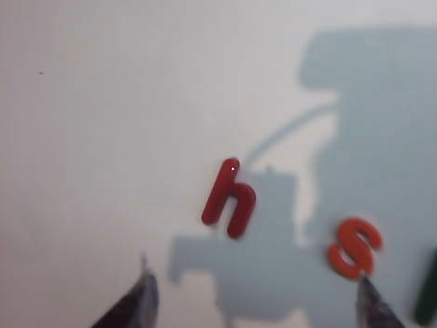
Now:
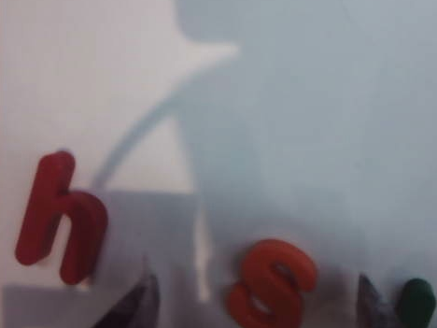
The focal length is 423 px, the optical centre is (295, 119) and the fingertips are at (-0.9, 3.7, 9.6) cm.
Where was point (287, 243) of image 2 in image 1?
[365, 220]
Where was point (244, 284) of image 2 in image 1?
[339, 244]
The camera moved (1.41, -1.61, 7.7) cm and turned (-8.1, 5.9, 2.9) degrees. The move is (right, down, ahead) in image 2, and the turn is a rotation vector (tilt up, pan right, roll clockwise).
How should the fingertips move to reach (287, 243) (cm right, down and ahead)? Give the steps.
Match in image 1: (365, 220)
Lens distortion: small
Corrected for the turn = (365, 220) rotated by (8.1, -5.9, -2.9) degrees = (323, 155)
Shift in y = 155 - 243 = -88 px
Pixels from centre = 155 - 119 = 36 px
Depth = (focal length * move down - pixels from centre * move ahead) / shift = (423 * (-1.61) - 36 * 7.7) / (-88) = (-681.03 - 277.2) / (-88) = -958.23 / (-88) = 10.9 cm
Right of the camera = (x - centre x) * depth / focal length = (287 - 295) * 10.9 / 423 = -0.2 cm
Down from the camera = (y - centre y) * depth / focal length = (243 - 119) * 10.9 / 423 = 3.2 cm
Offset = (right, down, depth) - fingertips = (-0.2, 3.2, 10.9) - (-0.9, 3.7, 9.6) = (0.7, -0.5, 1.3) cm
Is that point where the fingertips would close? maybe
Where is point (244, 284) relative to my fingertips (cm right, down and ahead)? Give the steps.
Match in image 1: (339, 244)
Lens distortion: small
Corrected for the turn = (339, 244) rotated by (8.1, -5.9, -2.9) degrees = (299, 179)
Shift in y = 179 - 284 = -105 px
Pixels from centre = 179 - 119 = 60 px
Depth = (focal length * move down - pixels from centre * move ahead) / shift = (423 * (-1.61) - 60 * 7.7) / (-105) = (-681.03 - 462) / (-105) = -1143.03 / (-105) = 10.9 cm
Right of the camera = (x - centre x) * depth / focal length = (244 - 295) * 10.9 / 423 = -1.3 cm
Down from the camera = (y - centre y) * depth / focal length = (284 - 119) * 10.9 / 423 = 4.3 cm
Offset = (right, down, depth) - fingertips = (-1.3, 4.3, 10.9) - (-0.9, 3.7, 9.6) = (-0.4, 0.6, 1.3) cm
Is that point where the fingertips would close? maybe
